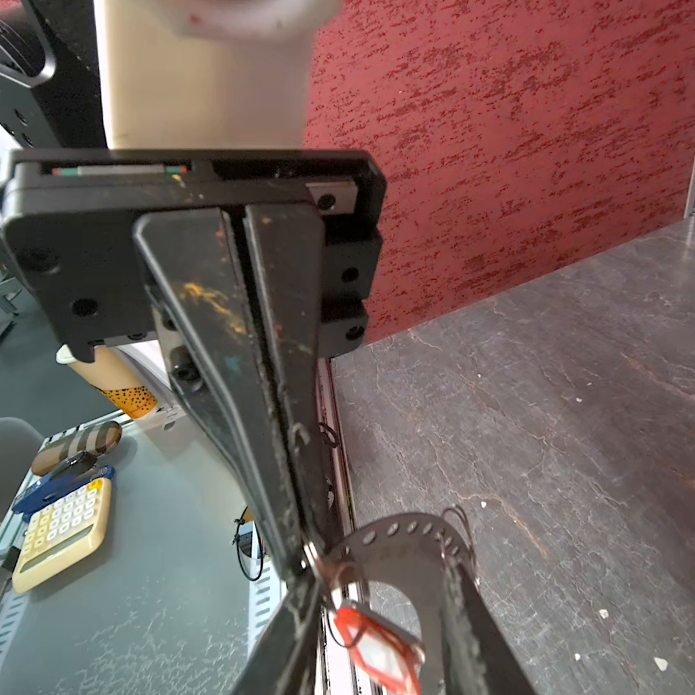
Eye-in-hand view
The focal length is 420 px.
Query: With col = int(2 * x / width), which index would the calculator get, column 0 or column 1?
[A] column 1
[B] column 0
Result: B
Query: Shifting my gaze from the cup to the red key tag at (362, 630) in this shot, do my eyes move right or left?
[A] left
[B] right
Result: B
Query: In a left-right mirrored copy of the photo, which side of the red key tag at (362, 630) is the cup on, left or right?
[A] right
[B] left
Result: A
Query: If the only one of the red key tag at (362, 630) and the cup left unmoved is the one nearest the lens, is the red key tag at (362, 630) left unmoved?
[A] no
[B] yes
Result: B
